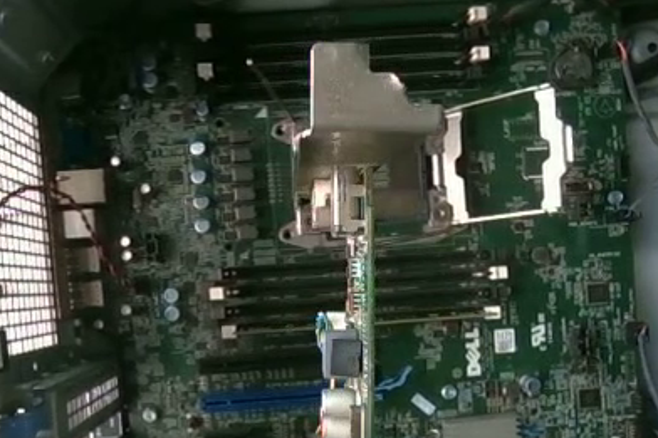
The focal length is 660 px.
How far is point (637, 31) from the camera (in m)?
0.371
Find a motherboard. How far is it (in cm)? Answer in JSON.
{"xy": [504, 401], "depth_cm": 36.5}
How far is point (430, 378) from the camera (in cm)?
36.4
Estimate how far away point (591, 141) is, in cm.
36.1
